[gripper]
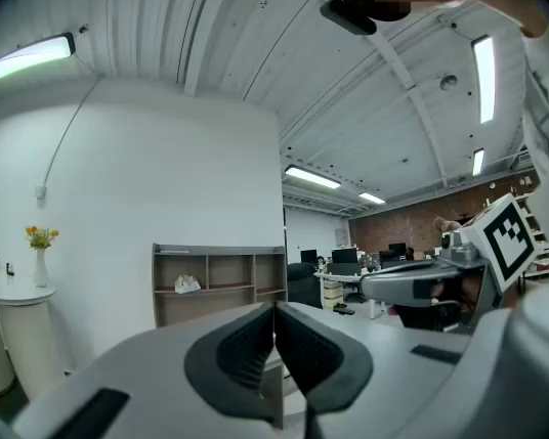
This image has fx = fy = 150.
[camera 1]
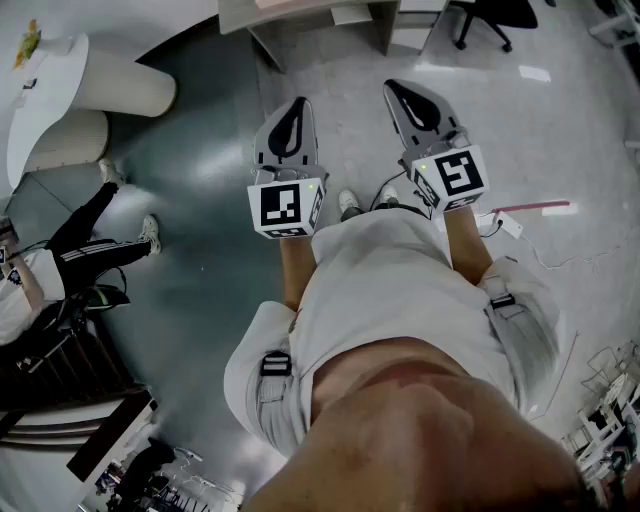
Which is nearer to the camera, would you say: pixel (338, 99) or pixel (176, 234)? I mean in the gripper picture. pixel (176, 234)
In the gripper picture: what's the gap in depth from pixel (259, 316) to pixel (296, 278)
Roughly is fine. 1.5 m
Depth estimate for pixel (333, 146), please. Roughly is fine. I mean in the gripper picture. 2.3 m
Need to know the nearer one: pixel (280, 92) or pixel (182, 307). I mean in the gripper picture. pixel (182, 307)
